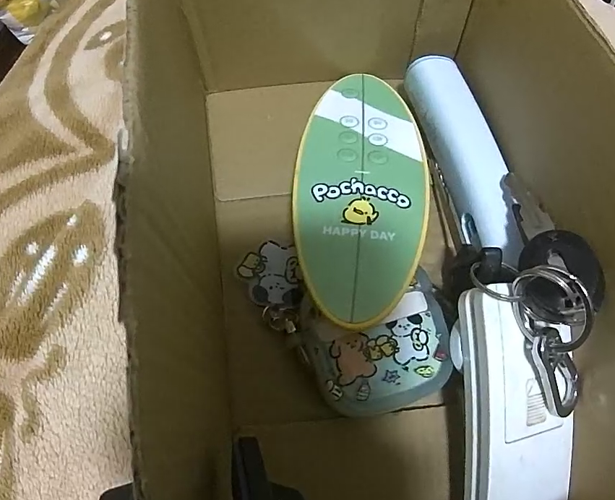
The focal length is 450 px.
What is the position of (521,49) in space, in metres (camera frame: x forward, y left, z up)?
(0.157, -0.093, 0.086)

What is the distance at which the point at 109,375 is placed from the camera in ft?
0.580

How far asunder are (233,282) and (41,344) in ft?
0.336

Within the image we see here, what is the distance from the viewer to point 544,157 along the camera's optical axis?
0.160m

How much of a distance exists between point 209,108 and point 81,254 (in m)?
0.100

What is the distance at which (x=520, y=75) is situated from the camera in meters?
0.163

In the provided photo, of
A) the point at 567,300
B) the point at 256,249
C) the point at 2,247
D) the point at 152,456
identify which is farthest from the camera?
the point at 2,247

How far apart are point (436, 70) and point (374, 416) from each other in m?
0.160

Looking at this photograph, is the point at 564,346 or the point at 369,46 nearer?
the point at 564,346

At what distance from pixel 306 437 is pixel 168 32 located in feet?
0.512

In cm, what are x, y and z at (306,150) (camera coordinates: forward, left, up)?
(19.1, -0.1, 4.3)

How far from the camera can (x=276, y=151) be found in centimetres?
21.0

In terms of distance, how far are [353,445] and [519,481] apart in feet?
0.221

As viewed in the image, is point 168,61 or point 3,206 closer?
point 168,61

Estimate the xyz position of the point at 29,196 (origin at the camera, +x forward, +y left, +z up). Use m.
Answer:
(0.229, 0.162, 0.039)

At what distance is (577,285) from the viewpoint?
128mm

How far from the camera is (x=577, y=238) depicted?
0.448 ft

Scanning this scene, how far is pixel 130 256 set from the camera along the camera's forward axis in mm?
75

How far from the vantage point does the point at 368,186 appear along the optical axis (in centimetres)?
17.7

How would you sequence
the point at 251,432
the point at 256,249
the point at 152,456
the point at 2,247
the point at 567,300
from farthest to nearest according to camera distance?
the point at 2,247, the point at 256,249, the point at 251,432, the point at 567,300, the point at 152,456

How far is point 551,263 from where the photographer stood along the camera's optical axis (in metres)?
0.135

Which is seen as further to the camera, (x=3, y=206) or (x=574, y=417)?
(x=3, y=206)

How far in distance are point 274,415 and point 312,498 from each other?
36 millimetres
